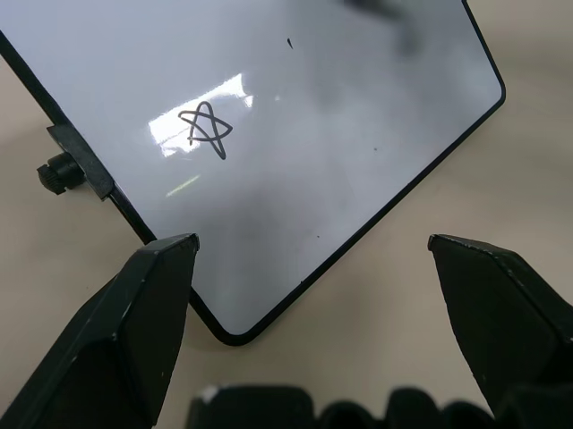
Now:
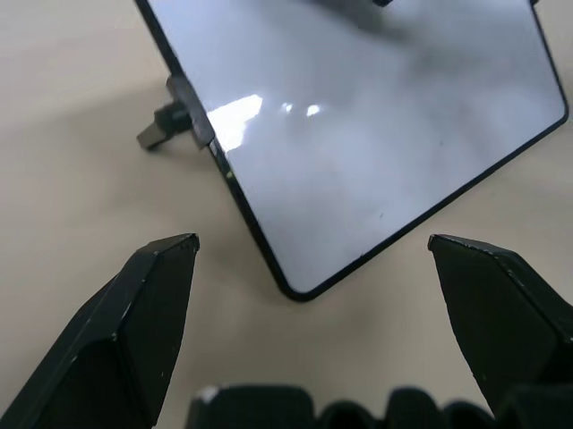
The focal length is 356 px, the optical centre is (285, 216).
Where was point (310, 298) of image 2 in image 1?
[248, 339]
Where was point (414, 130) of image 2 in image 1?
[345, 139]
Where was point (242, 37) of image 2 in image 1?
[132, 69]
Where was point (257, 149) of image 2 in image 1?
[167, 191]
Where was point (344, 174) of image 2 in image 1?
[271, 200]
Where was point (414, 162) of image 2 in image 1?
[348, 172]
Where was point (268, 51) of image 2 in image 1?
[165, 80]
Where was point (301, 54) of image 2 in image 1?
[205, 76]
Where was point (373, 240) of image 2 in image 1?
[312, 264]
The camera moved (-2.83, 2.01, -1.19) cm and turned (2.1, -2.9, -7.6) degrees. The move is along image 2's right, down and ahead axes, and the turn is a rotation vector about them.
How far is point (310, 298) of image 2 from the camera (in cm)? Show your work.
Match in image 1: (248, 339)
Lens distortion: small
With the camera's turn undone = (248, 339) rotated by (-2.1, 2.9, 7.6) degrees = (249, 348)
Parallax in x = 249 - 310 = -61 px
Pixels from centre = 249 - 285 = -36 px
Depth = (focal length * move right - pixels from centre * move ahead) / parallax = (356 * (-2.83) - (-36) * (-1.19)) / (-61) = (-1007.48 - 42.84) / (-61) = -1050.32 / (-61) = 17.2 cm
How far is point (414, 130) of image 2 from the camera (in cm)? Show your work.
Match in image 1: (345, 139)
Lens distortion: small
With the camera's turn undone = (345, 139) rotated by (-2.1, 2.9, 7.6) degrees = (372, 162)
Parallax in x = 372 - 414 = -42 px
Pixels from centre = 372 - 285 = 87 px
Depth = (focal length * move right - pixels from centre * move ahead) / parallax = (356 * (-2.83) - 87 * (-1.19)) / (-42) = (-1007.48 - (-103.53)) / (-42) = -903.95 / (-42) = 21.5 cm
